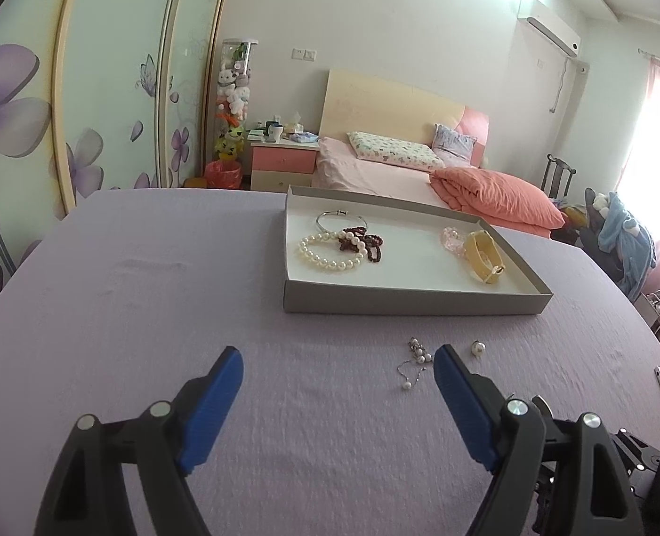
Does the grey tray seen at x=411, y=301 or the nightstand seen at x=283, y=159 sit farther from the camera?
the nightstand
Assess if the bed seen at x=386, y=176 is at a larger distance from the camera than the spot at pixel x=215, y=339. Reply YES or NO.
YES
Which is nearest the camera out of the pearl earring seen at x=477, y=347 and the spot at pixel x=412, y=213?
the pearl earring seen at x=477, y=347
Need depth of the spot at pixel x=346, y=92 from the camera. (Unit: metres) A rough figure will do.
~1.89 m
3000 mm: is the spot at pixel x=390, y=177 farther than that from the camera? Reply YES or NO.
NO
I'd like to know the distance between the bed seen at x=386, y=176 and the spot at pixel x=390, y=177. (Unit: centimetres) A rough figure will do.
~2 cm
